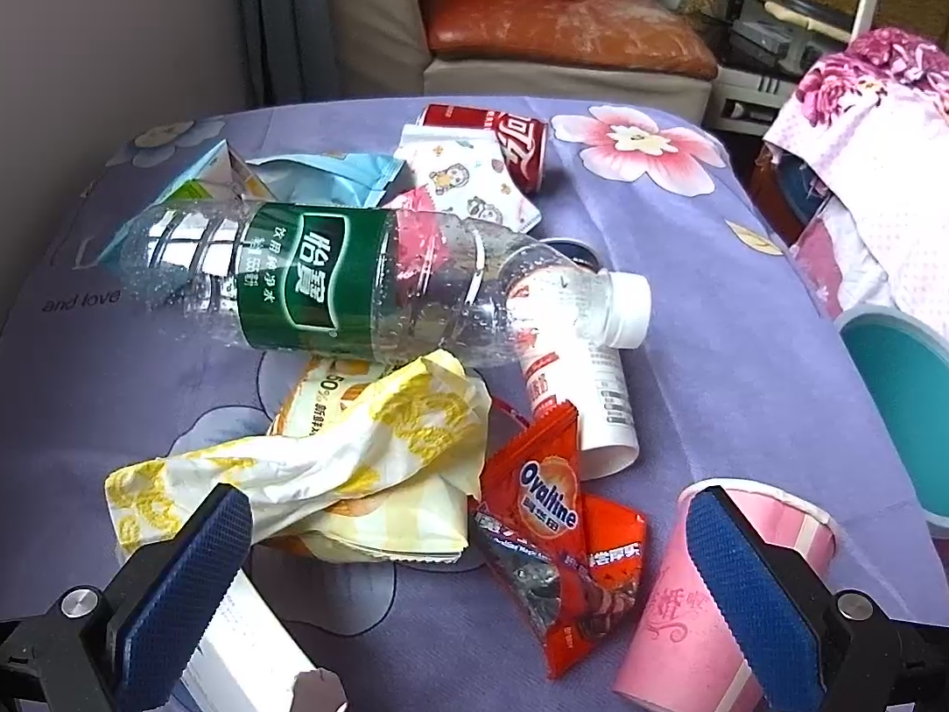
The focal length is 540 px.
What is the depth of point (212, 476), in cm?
15.1
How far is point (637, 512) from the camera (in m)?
0.213
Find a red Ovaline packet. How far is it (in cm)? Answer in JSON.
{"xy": [576, 542], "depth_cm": 19.8}
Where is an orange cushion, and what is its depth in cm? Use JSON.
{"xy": [469, 17], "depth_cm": 96.8}
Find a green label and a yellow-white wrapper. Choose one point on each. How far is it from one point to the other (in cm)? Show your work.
Green label: pixel (308, 265), depth ≈ 19.3 cm
Yellow-white wrapper: pixel (416, 420), depth ≈ 15.2 cm
Gap in the image plane ≈ 6.8 cm
Depth gap = 19.3 - 15.2 = 4.1 cm
Straight-line distance = √(gap in the image plane² + depth gap²) = √(6.8² + 4.1²) = 7.9 cm
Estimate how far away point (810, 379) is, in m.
0.285
